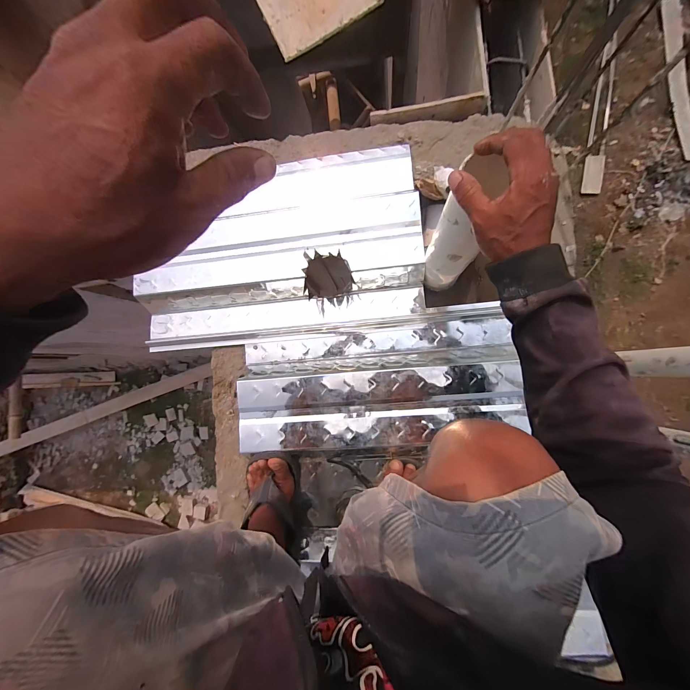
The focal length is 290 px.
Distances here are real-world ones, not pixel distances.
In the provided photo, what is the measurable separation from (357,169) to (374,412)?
498 millimetres

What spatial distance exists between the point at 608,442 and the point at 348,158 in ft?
2.101

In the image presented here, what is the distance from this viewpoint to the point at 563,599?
0.542 ft

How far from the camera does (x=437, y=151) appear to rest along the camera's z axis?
1.958 feet

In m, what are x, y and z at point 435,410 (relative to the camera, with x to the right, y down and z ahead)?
(0.163, 0.117, 0.520)

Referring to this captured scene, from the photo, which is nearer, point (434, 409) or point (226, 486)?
point (434, 409)

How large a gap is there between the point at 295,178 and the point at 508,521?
673 mm

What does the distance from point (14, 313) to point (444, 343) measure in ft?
1.835

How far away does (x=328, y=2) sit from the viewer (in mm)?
531

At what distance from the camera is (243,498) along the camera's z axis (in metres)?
0.599

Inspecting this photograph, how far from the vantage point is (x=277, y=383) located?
55.6 cm

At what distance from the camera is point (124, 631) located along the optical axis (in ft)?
0.596

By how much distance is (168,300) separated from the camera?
2.018 ft

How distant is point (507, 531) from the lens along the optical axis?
157 mm

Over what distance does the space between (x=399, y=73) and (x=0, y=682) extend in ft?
8.584

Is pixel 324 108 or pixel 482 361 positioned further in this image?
pixel 324 108

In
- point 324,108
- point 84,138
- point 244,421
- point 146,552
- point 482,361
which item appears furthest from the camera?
point 324,108

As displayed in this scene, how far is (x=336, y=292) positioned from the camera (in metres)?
0.585

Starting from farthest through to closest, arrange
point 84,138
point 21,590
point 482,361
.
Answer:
point 482,361 > point 21,590 > point 84,138

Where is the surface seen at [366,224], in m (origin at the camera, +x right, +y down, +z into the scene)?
(0.043, -0.239, 0.573)

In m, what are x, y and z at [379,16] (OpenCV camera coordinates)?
(0.211, -2.030, 1.796)

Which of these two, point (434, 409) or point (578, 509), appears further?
point (434, 409)

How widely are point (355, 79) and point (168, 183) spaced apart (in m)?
2.681
